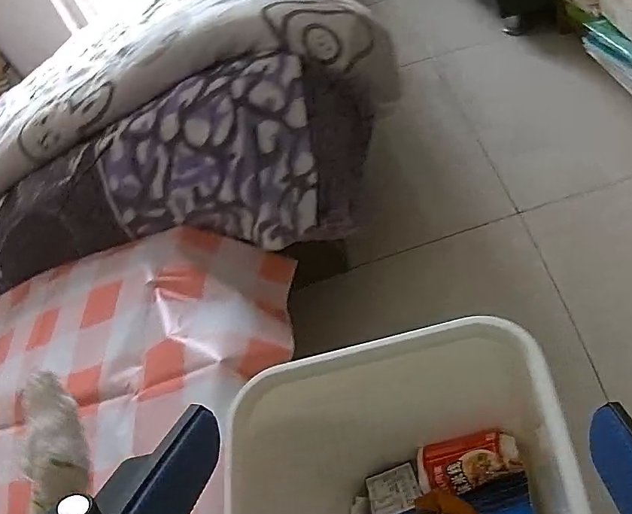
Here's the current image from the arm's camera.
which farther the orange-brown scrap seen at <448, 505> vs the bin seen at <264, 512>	The orange-brown scrap.
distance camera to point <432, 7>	1274 millimetres.
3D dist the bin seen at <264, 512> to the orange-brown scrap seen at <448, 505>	186 millimetres.
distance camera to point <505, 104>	836 millimetres.
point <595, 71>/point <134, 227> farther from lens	Point <595, 71>.
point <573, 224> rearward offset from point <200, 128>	96 millimetres.
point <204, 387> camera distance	351 millimetres.
